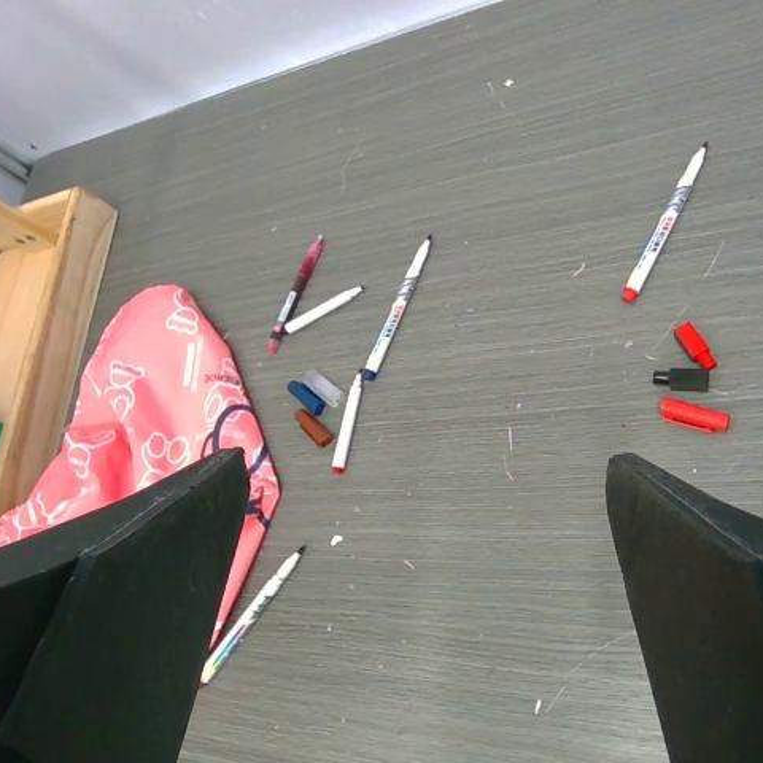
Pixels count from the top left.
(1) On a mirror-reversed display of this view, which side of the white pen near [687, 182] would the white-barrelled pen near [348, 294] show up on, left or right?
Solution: right
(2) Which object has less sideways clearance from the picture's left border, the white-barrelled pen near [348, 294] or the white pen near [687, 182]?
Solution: the white-barrelled pen
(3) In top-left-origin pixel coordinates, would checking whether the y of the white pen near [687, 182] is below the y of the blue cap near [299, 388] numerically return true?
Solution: yes
